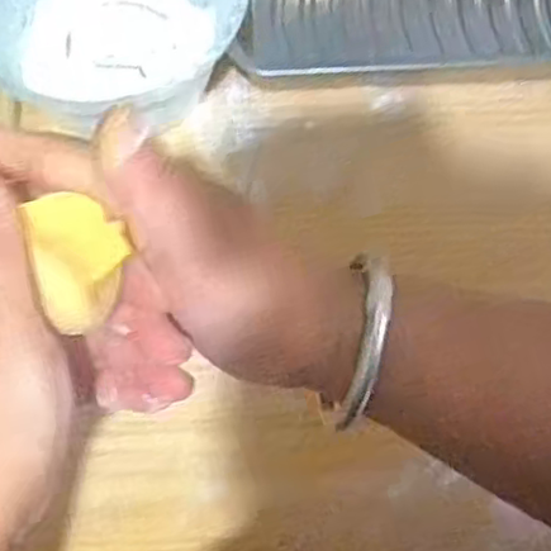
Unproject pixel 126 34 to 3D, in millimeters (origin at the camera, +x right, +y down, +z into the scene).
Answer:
(-99, -157, 539)

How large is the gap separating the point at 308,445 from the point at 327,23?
0.28 m

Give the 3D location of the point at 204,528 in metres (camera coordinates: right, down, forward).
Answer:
(-0.040, 0.142, 0.448)

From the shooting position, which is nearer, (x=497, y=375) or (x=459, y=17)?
(x=497, y=375)

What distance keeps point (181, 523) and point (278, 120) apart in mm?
254

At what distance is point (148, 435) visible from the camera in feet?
1.49

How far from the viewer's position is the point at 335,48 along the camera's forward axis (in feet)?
1.78

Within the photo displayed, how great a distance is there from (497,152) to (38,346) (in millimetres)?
359

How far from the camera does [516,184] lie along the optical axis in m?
0.52

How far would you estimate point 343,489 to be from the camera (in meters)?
0.45

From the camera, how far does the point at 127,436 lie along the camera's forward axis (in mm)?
455

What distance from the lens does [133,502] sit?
445 millimetres

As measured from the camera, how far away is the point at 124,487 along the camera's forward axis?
0.45 meters

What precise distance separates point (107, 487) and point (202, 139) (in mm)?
221

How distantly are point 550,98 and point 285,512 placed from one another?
0.31m

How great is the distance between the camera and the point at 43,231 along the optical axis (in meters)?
0.26

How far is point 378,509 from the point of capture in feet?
1.48

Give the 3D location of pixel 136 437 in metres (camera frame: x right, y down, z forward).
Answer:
(-0.079, 0.092, 0.454)

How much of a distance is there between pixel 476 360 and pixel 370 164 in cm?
24.2
